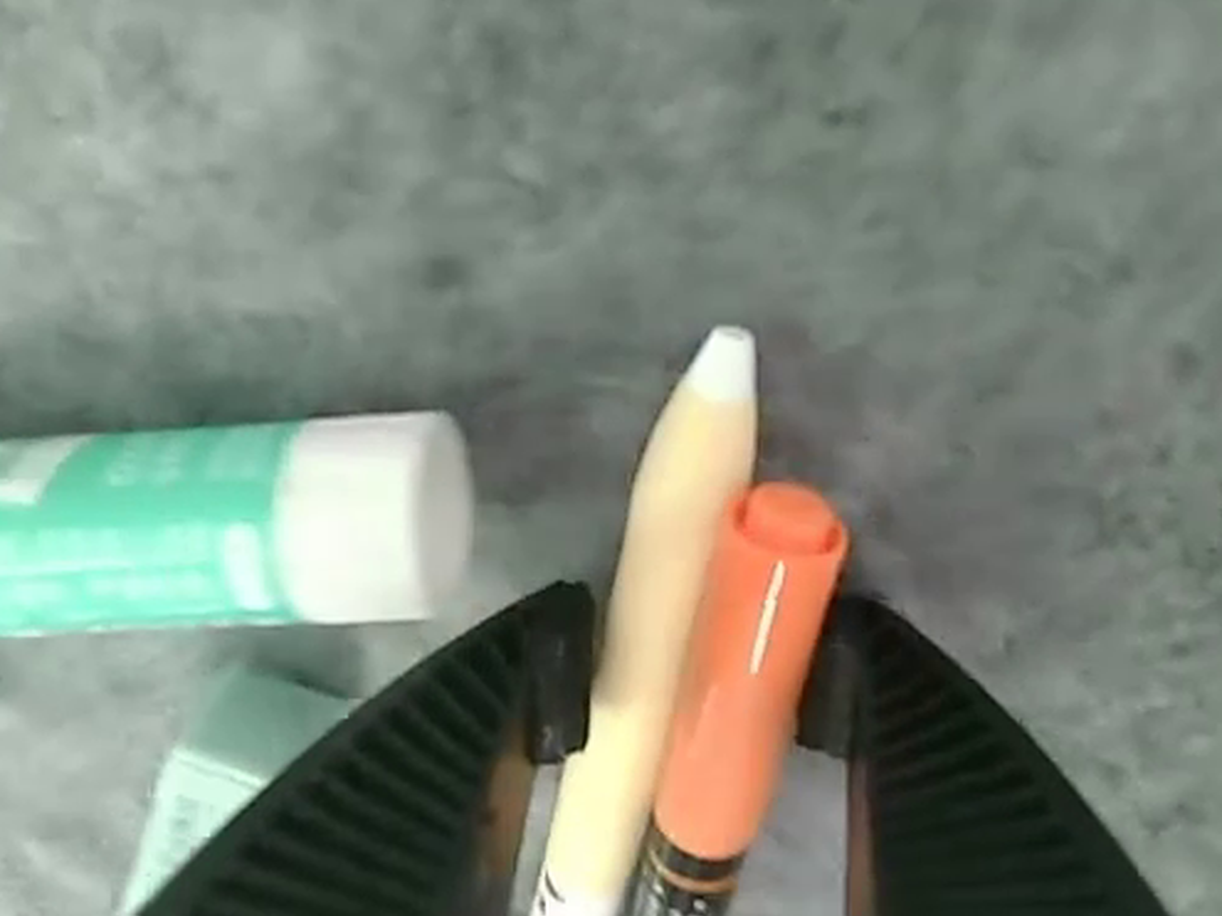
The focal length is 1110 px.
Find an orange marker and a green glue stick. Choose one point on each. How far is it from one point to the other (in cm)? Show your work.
Orange marker: at (729, 690), depth ≈ 12.4 cm
Green glue stick: at (171, 519), depth ≈ 11.5 cm
Offset across the image ≈ 6.1 cm
Depth offset = 12.4 − 11.5 = 0.9 cm
Straight-line distance = √(offset across the image² + depth offset²) = √(6.1² + 0.9²) = 6.2 cm
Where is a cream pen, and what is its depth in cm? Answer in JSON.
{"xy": [652, 566], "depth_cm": 12.7}
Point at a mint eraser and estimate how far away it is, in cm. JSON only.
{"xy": [223, 776], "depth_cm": 13.2}
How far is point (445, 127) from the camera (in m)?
0.112
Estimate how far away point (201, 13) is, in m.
0.108
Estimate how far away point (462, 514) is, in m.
0.124
